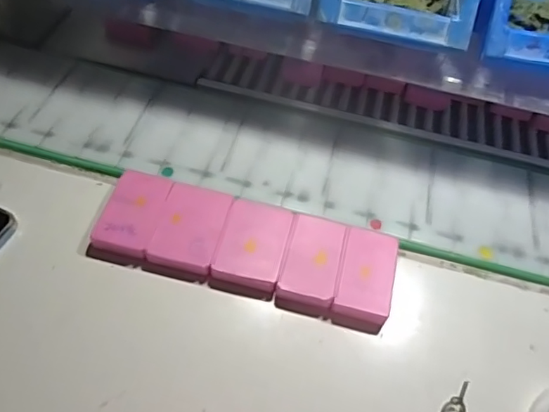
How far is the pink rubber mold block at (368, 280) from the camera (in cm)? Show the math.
Opposite edges: (378, 232), (356, 330)
True size: about 8.1 cm
Size in the image = sqrt((378 - 356)^2 + (330 - 232)^2) = 100 px
Focal length: about 510 px
Distance = focal length * true size / size in the image = 510 * 8.1 / 100 = 41.3 cm
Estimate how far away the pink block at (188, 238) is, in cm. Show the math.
Opposite edges: (202, 188), (172, 276)
True size: about 7.7 cm
Size in the image = sqrt((202 - 172)^2 + (276 - 188)^2) = 93 px
Distance = focal length * true size / size in the image = 510 * 7.7 / 93 = 42.2 cm
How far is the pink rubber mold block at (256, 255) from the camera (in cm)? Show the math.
Opposite edges: (262, 203), (239, 294)
True size: about 7.7 cm
Size in the image = sqrt((262 - 239)^2 + (294 - 203)^2) = 94 px
Distance = focal length * true size / size in the image = 510 * 7.7 / 94 = 41.8 cm
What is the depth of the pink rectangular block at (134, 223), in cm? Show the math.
Opposite edges: (145, 174), (111, 261)
True size: about 7.8 cm
Size in the image = sqrt((145 - 111)^2 + (261 - 174)^2) = 93 px
Distance = focal length * true size / size in the image = 510 * 7.8 / 93 = 42.8 cm
